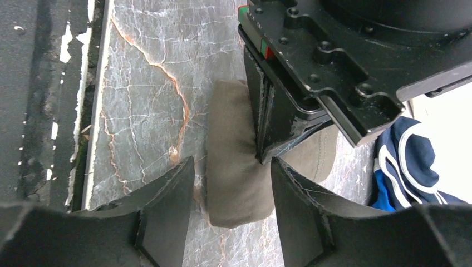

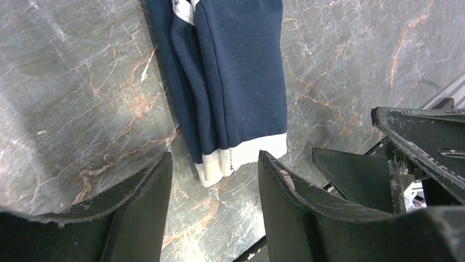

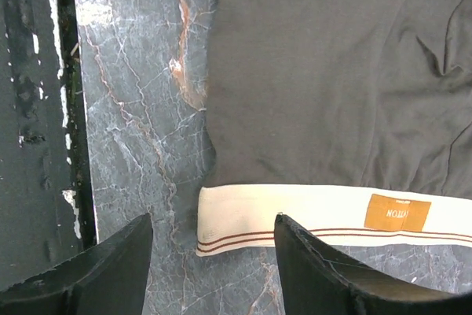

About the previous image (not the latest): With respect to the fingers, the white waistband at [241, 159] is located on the right.
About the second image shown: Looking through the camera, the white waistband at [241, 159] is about seventeen centimetres away.
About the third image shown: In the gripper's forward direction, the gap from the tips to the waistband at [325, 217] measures three centimetres.
